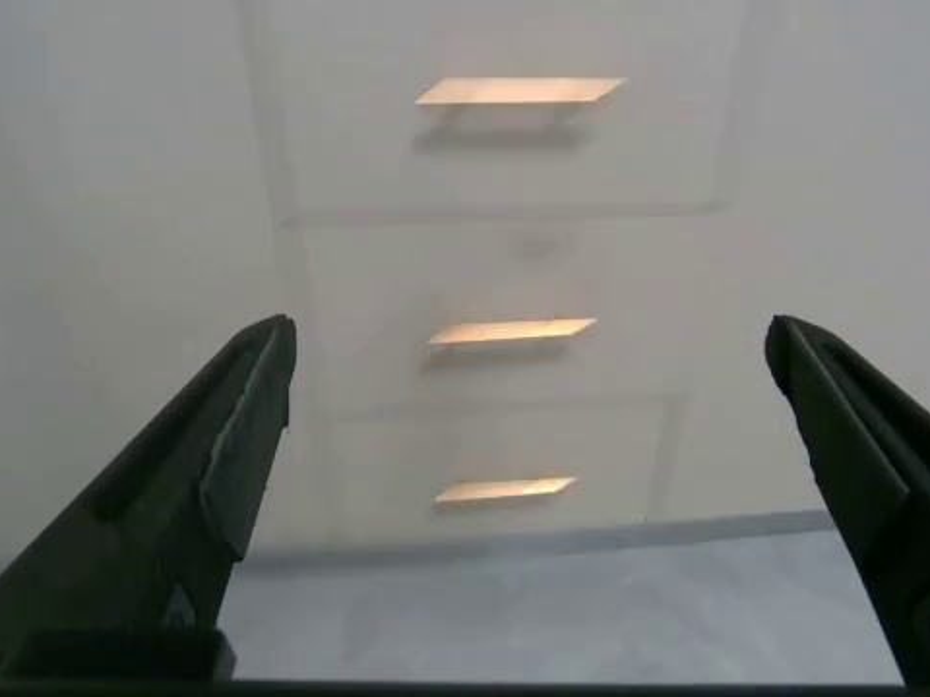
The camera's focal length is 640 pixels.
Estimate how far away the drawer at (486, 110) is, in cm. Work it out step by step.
Actual span ≈ 36.2 cm
Opposite edges: (278, 110), (725, 110)
Span in the image = 725 − 278 = 447 px
Depth = focal length × actual span ÷ span in the image = 640 × 36.2 ÷ 447 = 51.8 cm
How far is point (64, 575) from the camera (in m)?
0.075
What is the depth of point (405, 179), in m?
0.528
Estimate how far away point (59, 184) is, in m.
0.500
